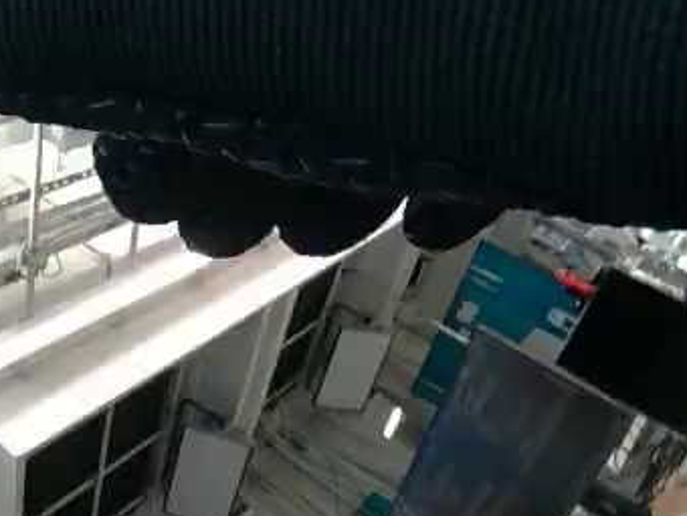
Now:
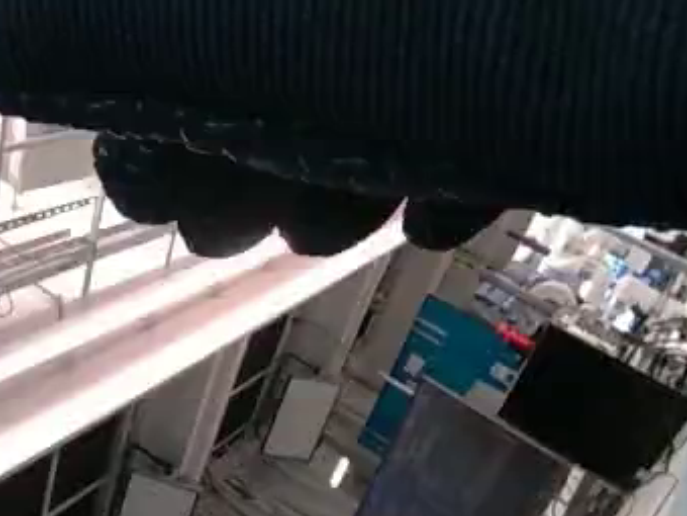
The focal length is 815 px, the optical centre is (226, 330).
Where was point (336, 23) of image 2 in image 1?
on the gripper
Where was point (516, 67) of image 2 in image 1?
on the gripper
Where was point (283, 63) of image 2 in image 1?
on the gripper
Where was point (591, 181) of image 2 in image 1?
on the gripper
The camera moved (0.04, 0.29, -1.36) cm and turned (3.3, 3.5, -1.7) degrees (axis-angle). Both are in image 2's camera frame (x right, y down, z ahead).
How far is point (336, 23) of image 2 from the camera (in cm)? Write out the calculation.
In image 1: it moves with the camera, so can't triangulate
Estimated depth: about 6.1 cm
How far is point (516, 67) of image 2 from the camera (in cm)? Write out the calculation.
In image 1: it moves with the camera, so can't triangulate
Estimated depth: about 5.7 cm
